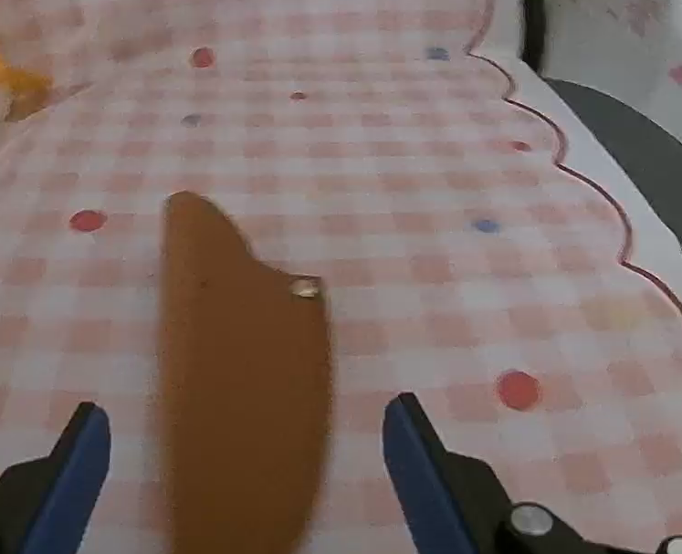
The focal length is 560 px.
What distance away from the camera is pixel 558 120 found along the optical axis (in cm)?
29.6

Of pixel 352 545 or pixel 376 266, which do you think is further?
pixel 376 266

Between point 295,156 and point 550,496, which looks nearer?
point 550,496

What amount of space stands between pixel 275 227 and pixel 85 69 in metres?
0.224

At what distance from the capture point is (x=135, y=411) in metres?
0.155

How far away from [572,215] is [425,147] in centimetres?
8.0

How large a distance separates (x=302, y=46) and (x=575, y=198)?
0.205 metres

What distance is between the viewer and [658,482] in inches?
5.85

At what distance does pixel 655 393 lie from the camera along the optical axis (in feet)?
0.558

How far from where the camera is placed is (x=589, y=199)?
243 mm

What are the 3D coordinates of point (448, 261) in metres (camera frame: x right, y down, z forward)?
(0.041, -0.006, 0.213)

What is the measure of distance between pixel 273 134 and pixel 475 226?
0.112 m

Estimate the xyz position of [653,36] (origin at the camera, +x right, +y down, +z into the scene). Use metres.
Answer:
(0.345, -0.250, 0.496)

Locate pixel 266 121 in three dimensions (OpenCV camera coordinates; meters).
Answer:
(-0.037, -0.080, 0.283)

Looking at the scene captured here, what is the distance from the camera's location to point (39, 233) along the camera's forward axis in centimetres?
20.2

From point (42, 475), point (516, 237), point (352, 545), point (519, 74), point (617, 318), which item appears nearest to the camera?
point (42, 475)

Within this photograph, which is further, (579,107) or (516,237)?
(579,107)

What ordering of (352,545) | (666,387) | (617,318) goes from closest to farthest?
1. (352,545)
2. (666,387)
3. (617,318)

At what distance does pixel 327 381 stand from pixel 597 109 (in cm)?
25.5

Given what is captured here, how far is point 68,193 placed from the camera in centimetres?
22.3

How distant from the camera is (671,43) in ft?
1.555

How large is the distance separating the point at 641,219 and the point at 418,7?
20.3cm

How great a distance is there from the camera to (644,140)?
0.935 feet
